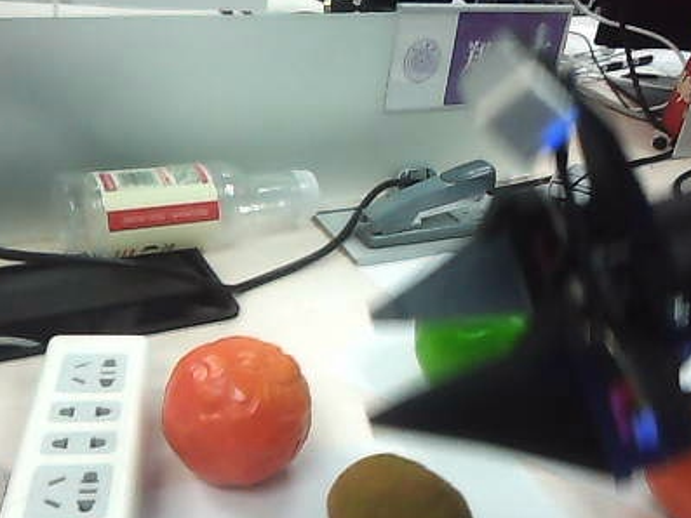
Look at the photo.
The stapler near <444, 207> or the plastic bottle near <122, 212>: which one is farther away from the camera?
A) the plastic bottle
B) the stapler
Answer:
B
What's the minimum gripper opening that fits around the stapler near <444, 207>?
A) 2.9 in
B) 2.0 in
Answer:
B
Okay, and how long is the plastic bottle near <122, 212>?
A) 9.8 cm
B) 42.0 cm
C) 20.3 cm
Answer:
C
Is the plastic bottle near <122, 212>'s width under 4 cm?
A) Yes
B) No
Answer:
B
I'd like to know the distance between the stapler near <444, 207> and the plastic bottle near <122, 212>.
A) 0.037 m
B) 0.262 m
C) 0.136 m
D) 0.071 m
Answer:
B
